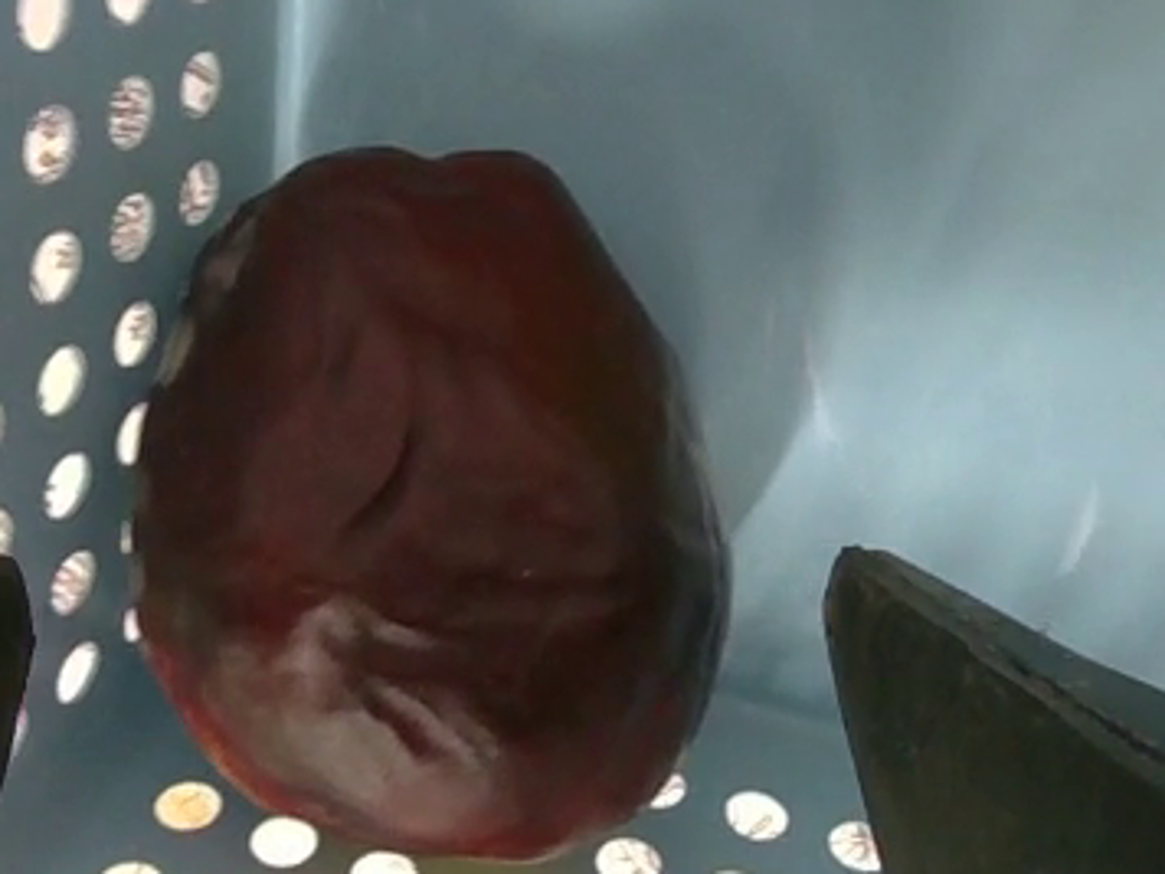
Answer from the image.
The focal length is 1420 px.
| the dark red fruit at (423, 528) breadth | 65 mm |
| the dark red fruit at (423, 528) z distance from camera | 148 mm |
